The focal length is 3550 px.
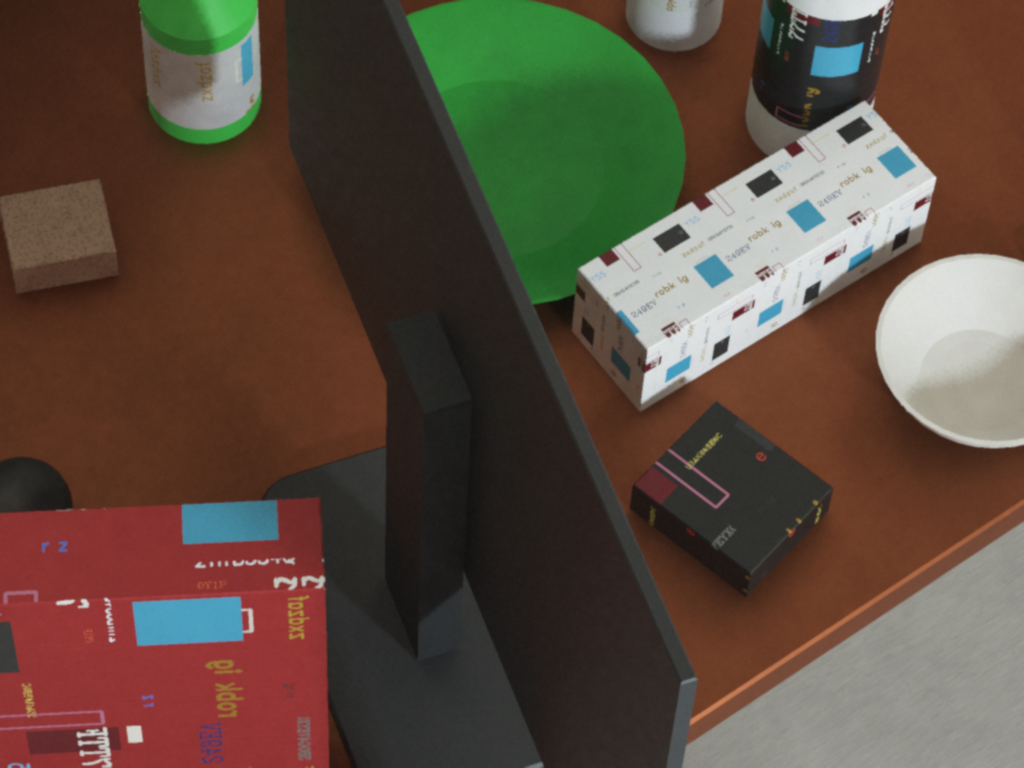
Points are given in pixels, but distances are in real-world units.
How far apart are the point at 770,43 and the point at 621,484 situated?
27.6 cm

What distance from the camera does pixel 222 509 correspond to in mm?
1722

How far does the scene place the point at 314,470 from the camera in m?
2.03

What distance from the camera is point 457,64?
2.19 metres

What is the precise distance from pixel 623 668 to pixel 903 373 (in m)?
0.52

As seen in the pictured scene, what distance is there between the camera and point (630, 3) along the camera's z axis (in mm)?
2202

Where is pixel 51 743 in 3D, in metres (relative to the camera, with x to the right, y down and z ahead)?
(-0.236, 0.185, 1.824)

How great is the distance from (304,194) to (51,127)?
0.16 metres

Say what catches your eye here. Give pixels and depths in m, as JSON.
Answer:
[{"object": "monitor", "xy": [461, 458], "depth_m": 1.795}]

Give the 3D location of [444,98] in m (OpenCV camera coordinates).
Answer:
(-0.041, -0.175, 2.180)

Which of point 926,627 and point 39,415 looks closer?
point 39,415

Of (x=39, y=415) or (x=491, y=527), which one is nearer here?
(x=491, y=527)

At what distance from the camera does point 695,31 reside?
7.206ft

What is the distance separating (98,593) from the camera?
169.6 cm

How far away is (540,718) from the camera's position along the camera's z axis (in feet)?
5.98

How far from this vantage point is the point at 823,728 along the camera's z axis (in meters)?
3.00

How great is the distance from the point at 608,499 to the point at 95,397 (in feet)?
1.93

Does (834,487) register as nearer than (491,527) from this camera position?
No
